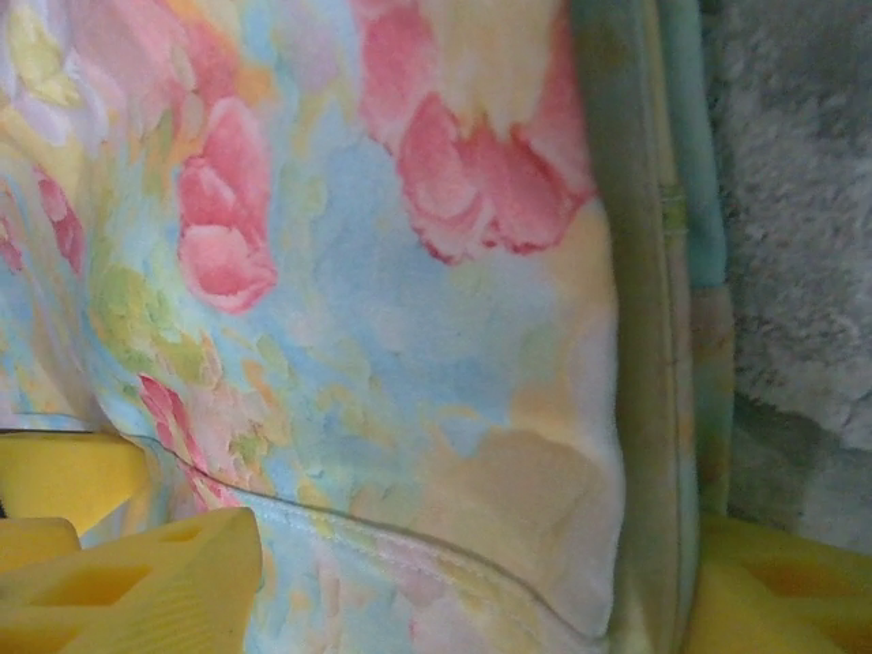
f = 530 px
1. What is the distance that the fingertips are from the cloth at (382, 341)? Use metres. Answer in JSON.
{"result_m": 0.035}
